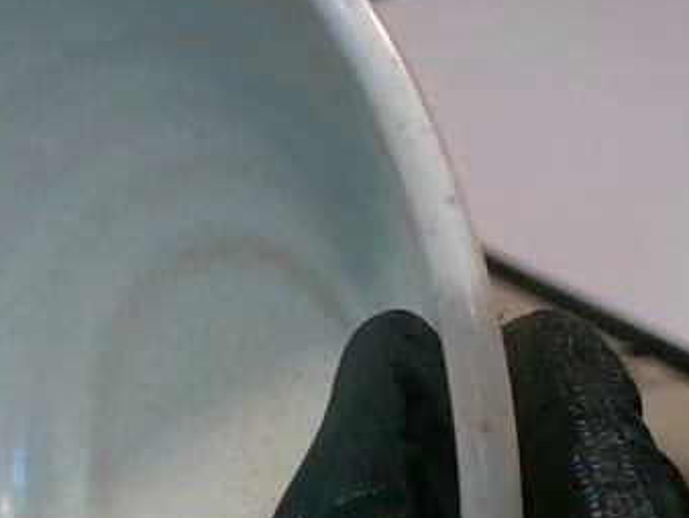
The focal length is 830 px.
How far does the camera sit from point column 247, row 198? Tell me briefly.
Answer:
About 4.8 inches from the camera.
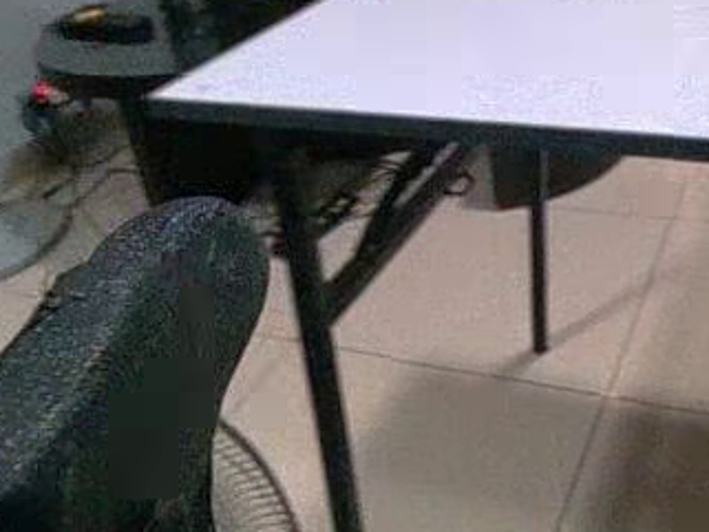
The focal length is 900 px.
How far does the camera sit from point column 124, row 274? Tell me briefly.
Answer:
About 3.1 inches from the camera.
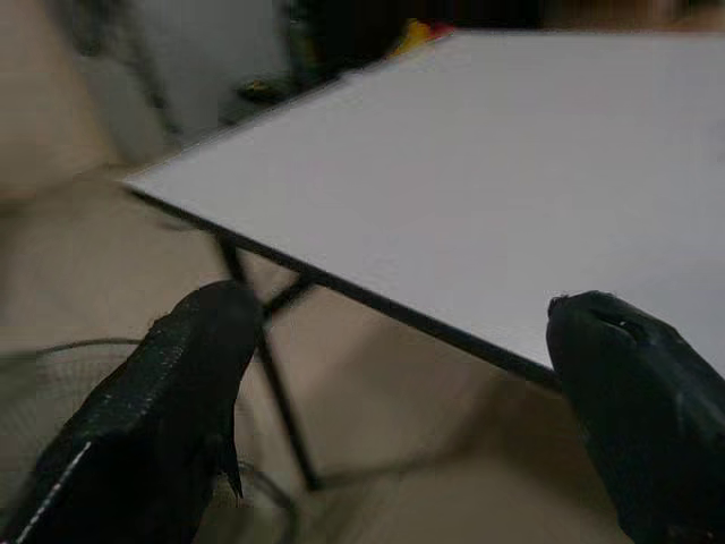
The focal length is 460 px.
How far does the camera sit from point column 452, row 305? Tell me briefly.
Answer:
About 11.5 inches from the camera.
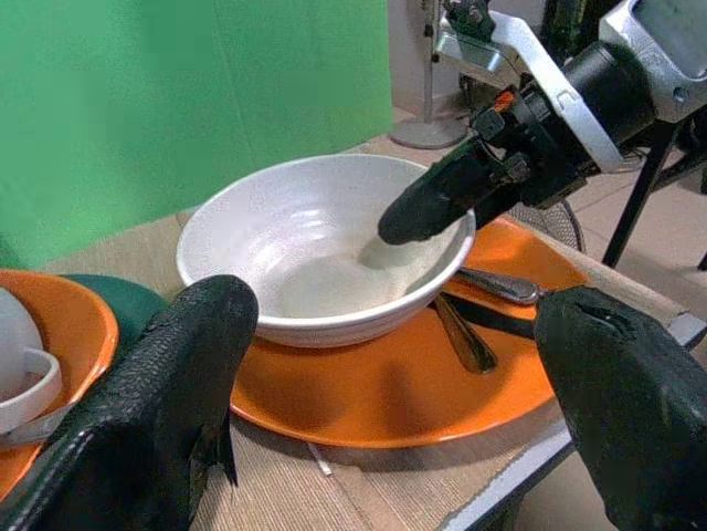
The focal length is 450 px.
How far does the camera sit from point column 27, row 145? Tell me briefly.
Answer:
About 12.7 inches from the camera.
